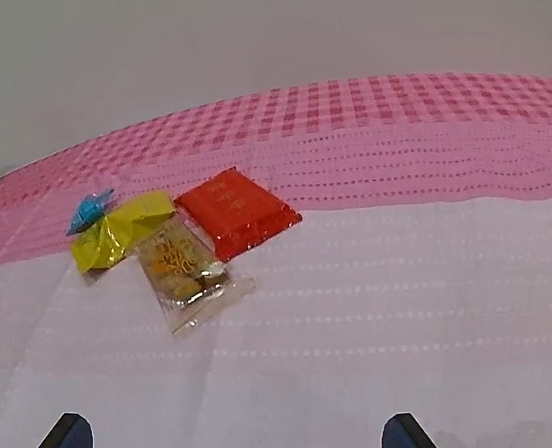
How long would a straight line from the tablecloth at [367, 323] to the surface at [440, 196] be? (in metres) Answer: 0.121 meters
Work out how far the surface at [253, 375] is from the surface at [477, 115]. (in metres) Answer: 0.335 meters
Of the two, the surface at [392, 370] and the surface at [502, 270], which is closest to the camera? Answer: the surface at [392, 370]
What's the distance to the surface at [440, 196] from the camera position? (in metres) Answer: 0.263 meters
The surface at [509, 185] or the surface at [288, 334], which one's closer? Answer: the surface at [288, 334]
